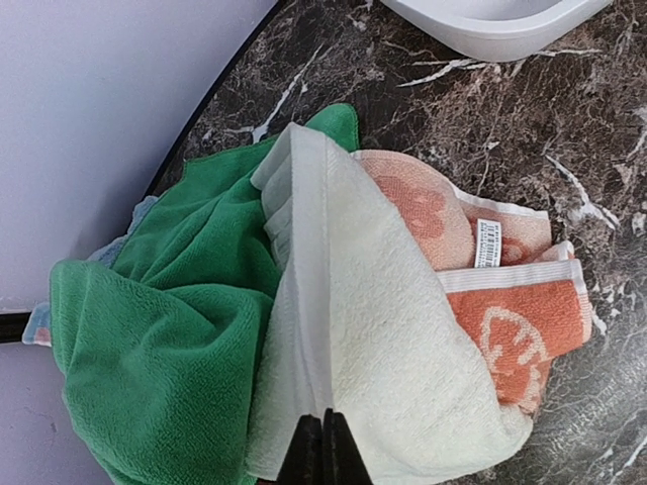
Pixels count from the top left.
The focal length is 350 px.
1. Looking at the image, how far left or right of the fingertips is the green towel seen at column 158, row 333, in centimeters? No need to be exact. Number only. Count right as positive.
-7
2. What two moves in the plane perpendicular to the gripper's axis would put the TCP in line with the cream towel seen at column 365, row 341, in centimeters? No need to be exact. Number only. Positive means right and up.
[2, -2]
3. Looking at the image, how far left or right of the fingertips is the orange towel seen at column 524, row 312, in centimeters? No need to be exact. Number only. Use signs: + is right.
11
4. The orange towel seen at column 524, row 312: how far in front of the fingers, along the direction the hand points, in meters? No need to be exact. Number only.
0.07
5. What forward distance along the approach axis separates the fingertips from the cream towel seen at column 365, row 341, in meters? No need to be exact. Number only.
0.07
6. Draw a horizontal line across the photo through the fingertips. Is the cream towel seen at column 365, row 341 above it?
yes
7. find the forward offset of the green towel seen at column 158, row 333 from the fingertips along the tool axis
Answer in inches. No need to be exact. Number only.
2
